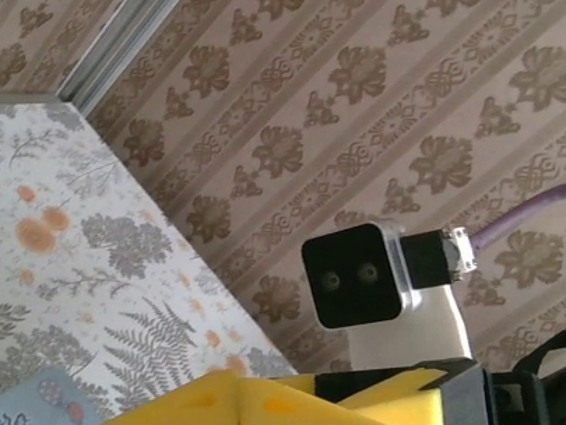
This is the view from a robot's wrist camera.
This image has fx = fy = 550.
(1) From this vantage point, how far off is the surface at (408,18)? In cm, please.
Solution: 61.6 cm.
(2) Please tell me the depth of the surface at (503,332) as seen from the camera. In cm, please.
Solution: 65.1 cm.
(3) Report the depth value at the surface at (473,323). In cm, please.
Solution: 65.9 cm.
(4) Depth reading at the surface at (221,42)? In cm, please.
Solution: 68.5 cm.
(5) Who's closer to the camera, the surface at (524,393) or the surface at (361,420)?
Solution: The surface at (361,420).
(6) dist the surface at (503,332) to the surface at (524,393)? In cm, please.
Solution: 48.9 cm.
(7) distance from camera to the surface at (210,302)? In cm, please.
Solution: 64.5 cm.
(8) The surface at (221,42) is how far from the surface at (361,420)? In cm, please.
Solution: 66.2 cm.
